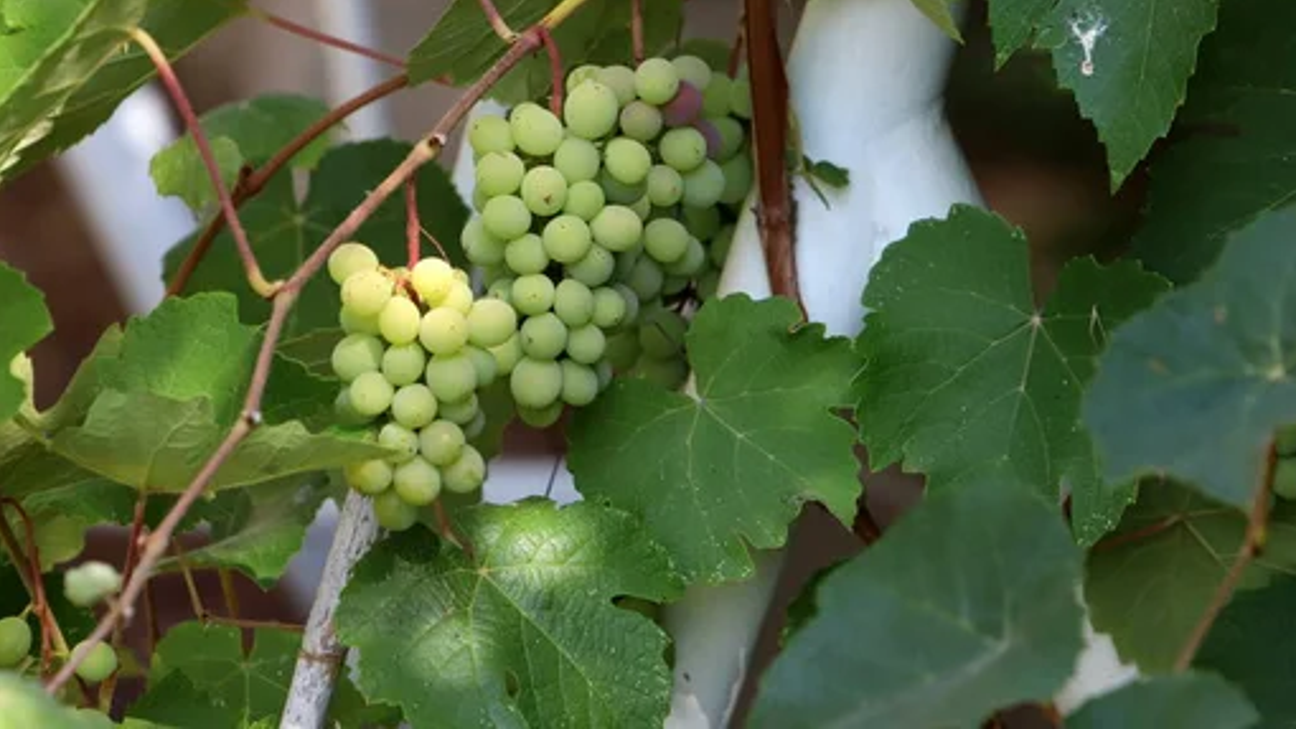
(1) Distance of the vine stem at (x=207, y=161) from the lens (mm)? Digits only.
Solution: 795
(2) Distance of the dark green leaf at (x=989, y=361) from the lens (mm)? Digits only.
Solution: 848
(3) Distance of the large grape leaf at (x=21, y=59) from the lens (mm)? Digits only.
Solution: 797
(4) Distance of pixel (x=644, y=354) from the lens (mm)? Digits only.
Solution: 918
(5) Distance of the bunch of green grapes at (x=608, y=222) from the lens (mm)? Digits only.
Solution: 841
